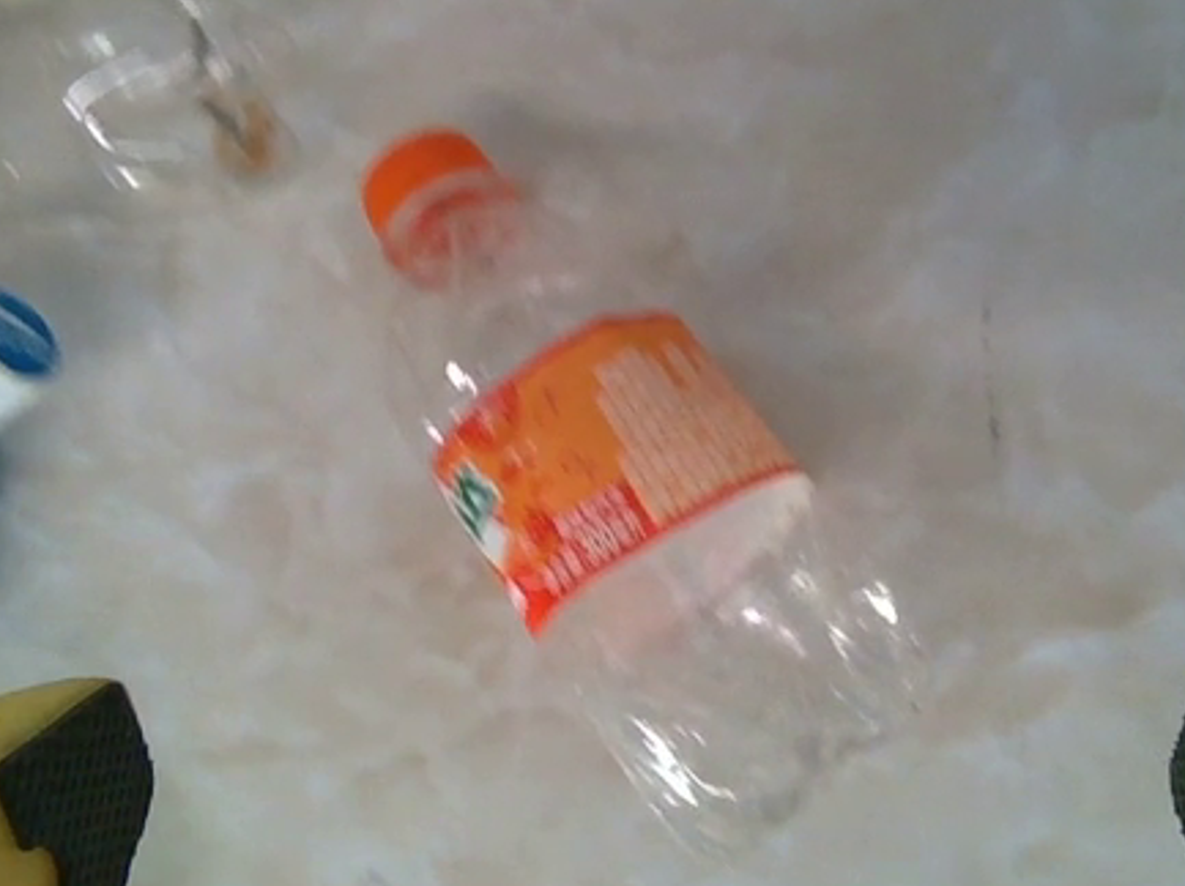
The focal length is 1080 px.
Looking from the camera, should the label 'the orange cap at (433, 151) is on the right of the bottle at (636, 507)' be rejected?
Yes
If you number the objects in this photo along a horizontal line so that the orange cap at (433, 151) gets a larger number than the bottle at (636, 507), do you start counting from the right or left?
Right
